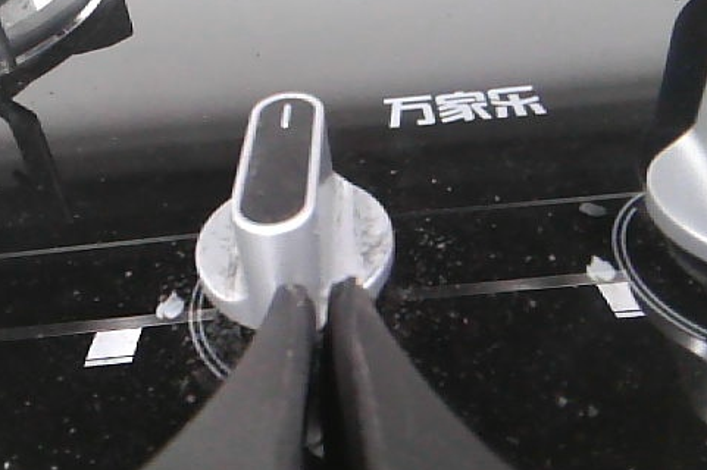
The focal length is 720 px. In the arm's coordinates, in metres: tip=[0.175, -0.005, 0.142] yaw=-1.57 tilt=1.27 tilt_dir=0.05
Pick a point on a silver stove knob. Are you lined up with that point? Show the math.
Silver stove knob: at (287, 206)
Spot straight below the gripper: (336, 448)
Offset right in the image ~ -0.004 m
Offset up in the image ~ 0.021 m
Image right, in the arm's axes = (cos(yaw), sin(yaw)) = (cos(-1.57), sin(-1.57)) = (0.001, -1.000)
Image up, in the arm's axes = (-sin(yaw), cos(yaw)) = (1.000, 0.001)
Move = offset right * image right + offset up * image up = -0.004 * (0.001, -1.000) + 0.021 * (1.000, 0.001) = (0.021, 0.004) m
Goal = tip + move = (0.175, -0.005) + (0.021, 0.004) = (0.196, -0.001) m
Length of the move = sqrt(0.021**2 + 0.004**2) = 0.021 m
Lined up (within 0.02 m)? 0.021 >= 0.02, so no
